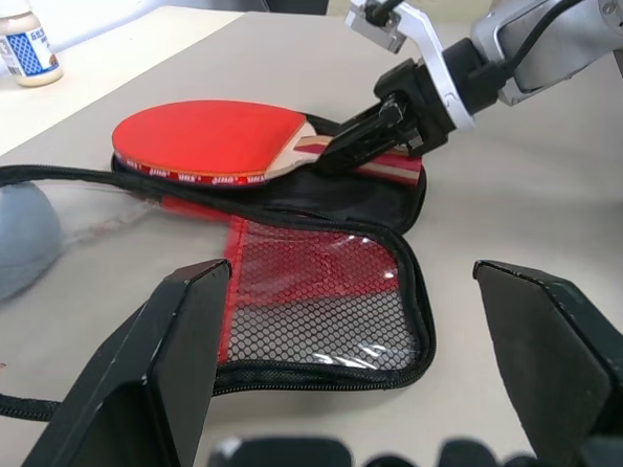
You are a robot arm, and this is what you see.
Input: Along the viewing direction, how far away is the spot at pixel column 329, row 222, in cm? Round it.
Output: It's 29 cm away.
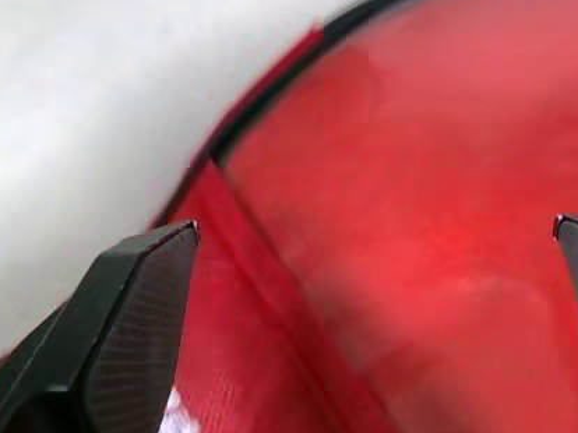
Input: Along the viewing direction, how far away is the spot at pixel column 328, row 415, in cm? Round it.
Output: It's 13 cm away.
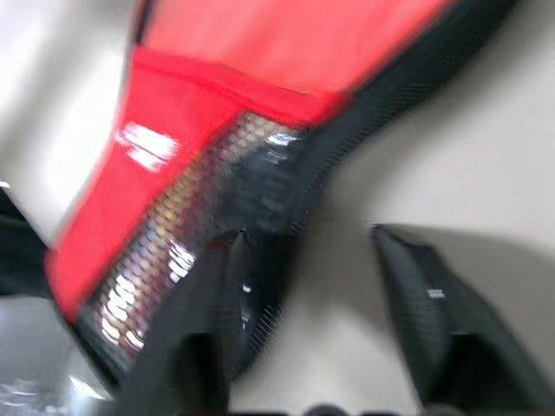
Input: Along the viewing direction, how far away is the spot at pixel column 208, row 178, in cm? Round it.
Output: It's 12 cm away.
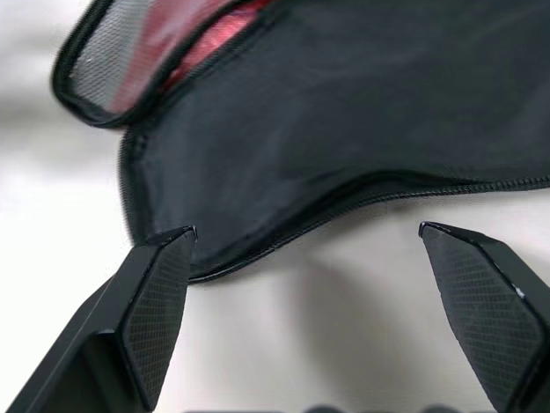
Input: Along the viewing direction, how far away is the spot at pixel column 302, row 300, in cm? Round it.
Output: It's 13 cm away.
